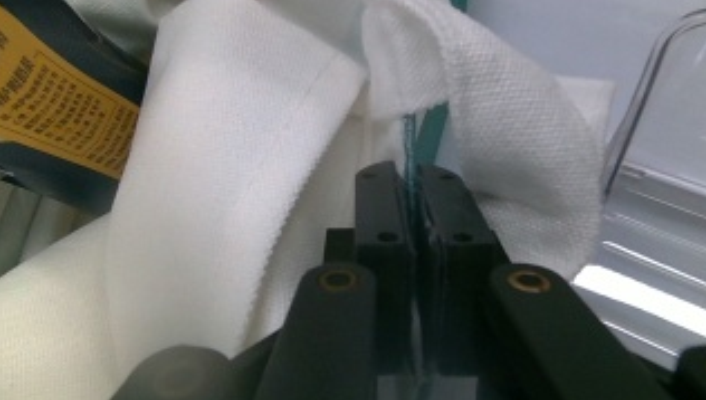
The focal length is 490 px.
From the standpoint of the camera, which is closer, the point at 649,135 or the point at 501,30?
the point at 649,135

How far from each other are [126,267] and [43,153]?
47 mm

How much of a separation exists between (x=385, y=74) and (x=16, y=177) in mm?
102

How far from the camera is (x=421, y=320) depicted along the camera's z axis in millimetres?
85

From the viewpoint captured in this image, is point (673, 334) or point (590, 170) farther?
point (673, 334)

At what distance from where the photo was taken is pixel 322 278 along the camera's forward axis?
7.3cm

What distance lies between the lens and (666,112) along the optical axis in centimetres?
15.9

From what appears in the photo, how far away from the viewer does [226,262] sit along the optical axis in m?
0.096

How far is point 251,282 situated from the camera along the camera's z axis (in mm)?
94

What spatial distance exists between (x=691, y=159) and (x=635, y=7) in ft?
0.202

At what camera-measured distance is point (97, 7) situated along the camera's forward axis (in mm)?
147

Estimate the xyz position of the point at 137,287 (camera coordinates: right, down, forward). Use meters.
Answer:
(-0.044, 0.018, 0.100)

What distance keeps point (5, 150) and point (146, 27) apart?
5.8cm

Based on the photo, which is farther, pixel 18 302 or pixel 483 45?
pixel 18 302

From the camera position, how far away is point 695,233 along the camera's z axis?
0.147 metres

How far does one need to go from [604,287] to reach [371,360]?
4.68 inches

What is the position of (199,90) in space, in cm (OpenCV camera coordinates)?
(-3.9, -2.8, 12.5)

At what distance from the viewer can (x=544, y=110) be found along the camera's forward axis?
88 millimetres

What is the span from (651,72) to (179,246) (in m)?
0.163

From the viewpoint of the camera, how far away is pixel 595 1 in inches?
6.99

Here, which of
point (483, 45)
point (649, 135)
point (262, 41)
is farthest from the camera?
point (649, 135)

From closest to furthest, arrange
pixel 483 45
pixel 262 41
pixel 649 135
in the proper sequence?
pixel 483 45 < pixel 262 41 < pixel 649 135

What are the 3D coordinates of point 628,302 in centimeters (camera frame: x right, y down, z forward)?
(8.3, 3.1, 14.6)
